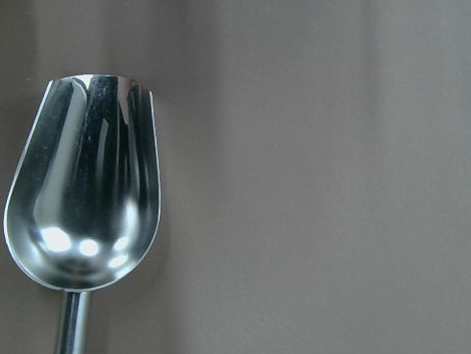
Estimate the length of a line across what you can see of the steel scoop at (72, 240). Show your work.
Real span ≈ 8.8 cm
Opposite edges: (4, 219), (139, 261)
Apparent span = √((139 − 4)² + (261 − 219)²) = 141 px
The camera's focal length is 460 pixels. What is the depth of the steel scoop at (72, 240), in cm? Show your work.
Distance from the camera = focal length × real span / apparent span = 460 × 8.8 / 141 = 28.7 cm
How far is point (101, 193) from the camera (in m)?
0.301
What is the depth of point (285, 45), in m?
0.337
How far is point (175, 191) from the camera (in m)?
0.335
